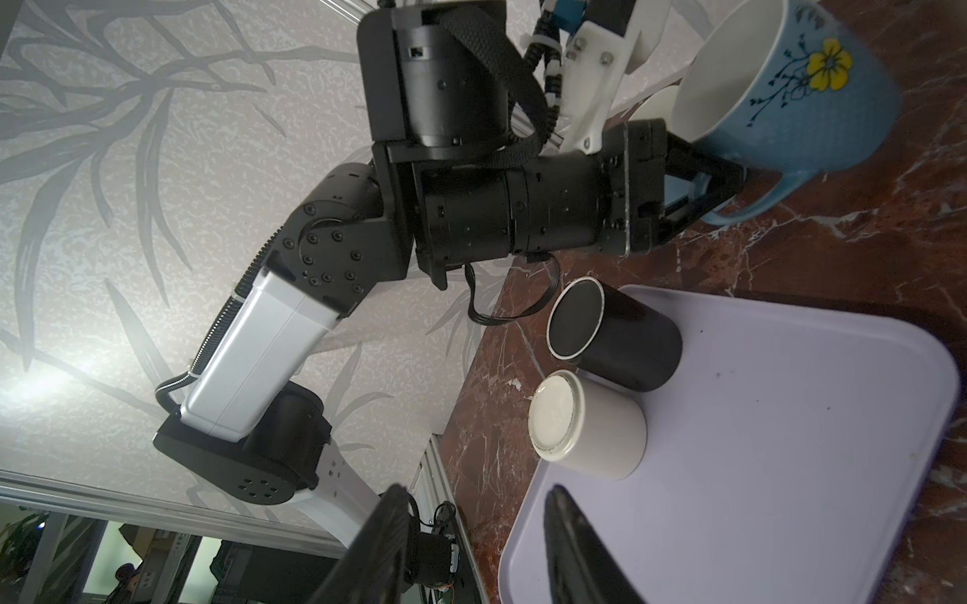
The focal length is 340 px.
Q1. From the camera's view, which way would the black mug at (609, 334) have to be slid to move it away from the gripper, right or left?
A1. right

Q2. As seen from the camera, a string stretched from the gripper to the black mug at (609, 334) would run in which direction, right or left?
A2. right

